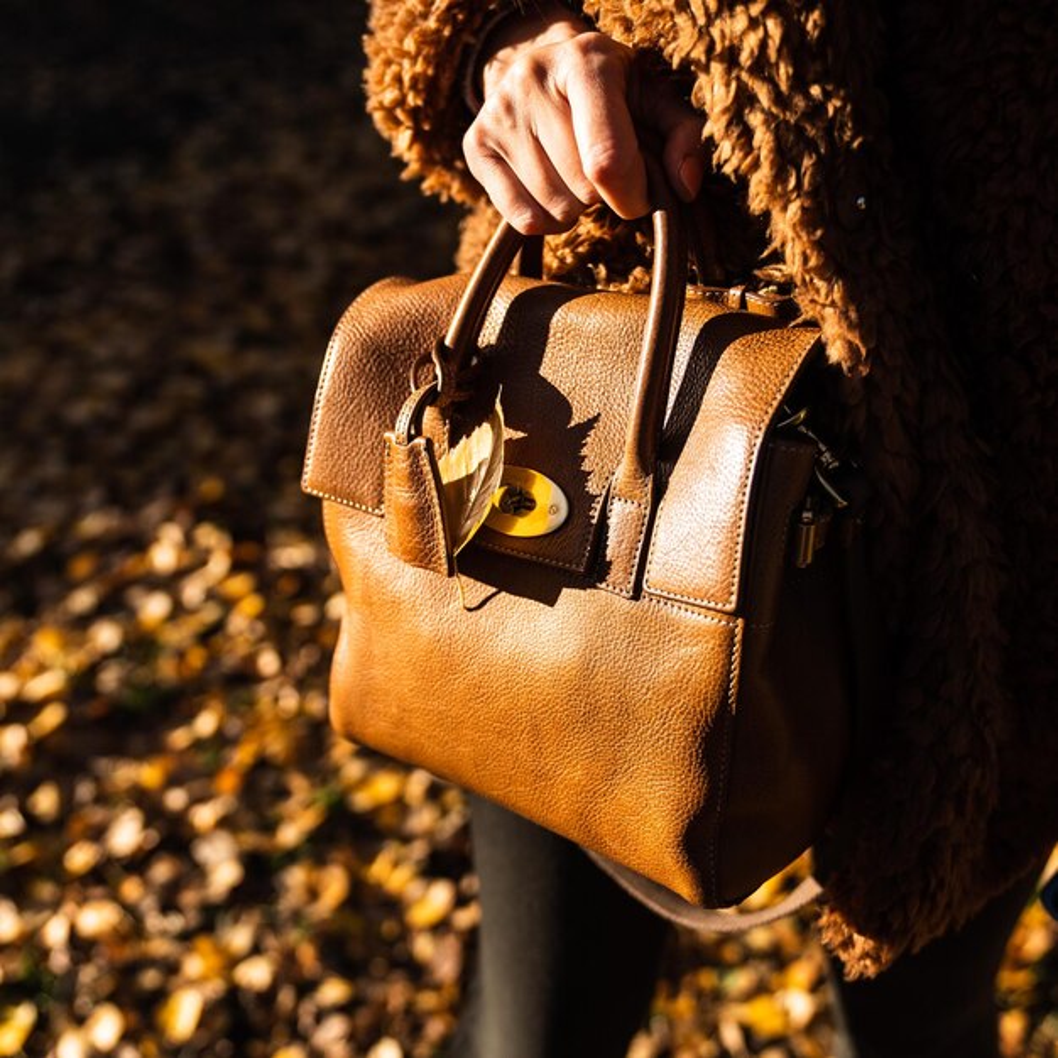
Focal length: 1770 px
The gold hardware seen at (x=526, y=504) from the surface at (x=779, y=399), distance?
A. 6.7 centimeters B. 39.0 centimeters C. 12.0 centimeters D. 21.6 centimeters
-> C
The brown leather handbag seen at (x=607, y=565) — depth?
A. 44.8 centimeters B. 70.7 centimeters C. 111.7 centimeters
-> B
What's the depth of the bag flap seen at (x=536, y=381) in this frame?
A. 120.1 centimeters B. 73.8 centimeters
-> B
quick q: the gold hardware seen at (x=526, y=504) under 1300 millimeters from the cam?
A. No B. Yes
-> B
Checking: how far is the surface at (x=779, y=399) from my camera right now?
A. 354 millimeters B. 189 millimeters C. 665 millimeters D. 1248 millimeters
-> C
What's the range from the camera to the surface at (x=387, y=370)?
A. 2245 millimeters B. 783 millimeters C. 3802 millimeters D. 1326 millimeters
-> B
